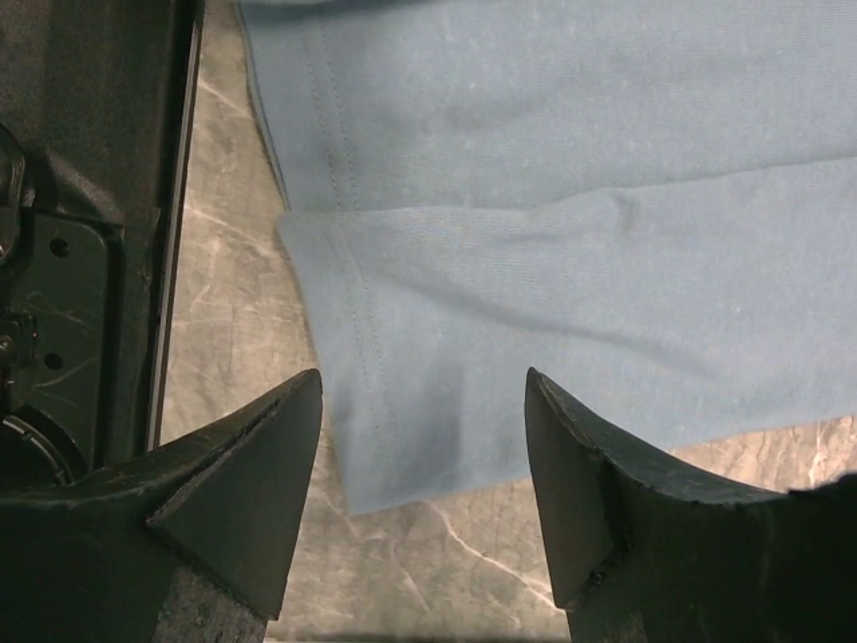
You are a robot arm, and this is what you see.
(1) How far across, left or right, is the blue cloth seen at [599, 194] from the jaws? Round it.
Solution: right by 6 cm
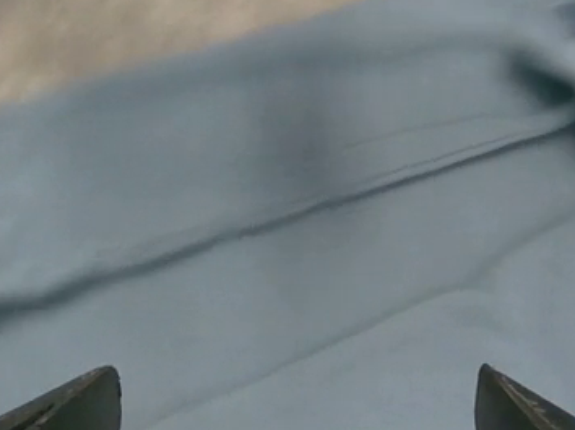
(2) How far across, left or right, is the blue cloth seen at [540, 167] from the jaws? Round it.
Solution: right by 13 cm
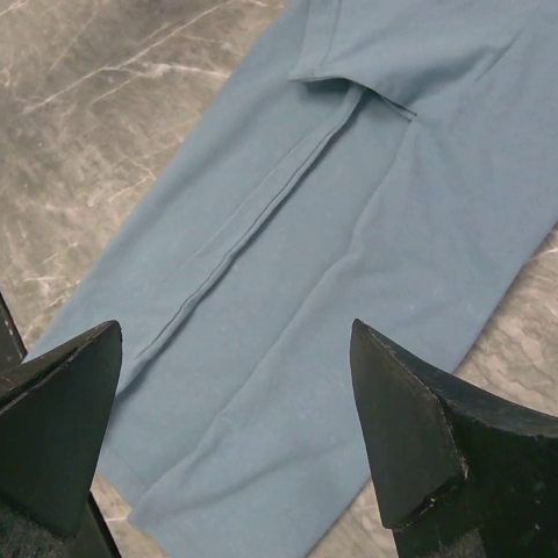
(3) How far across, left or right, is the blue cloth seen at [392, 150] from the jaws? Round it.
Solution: right by 11 cm
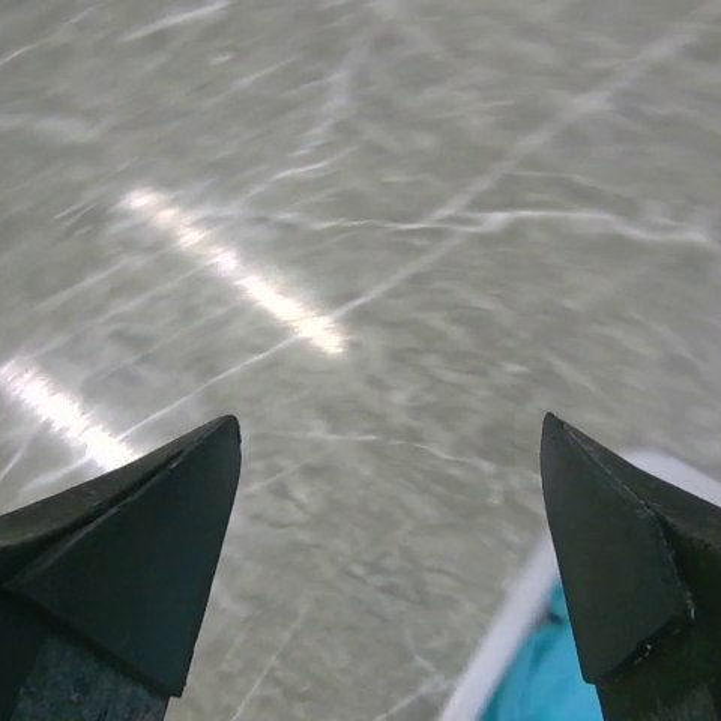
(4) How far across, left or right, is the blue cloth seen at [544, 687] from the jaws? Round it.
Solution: right by 8 cm
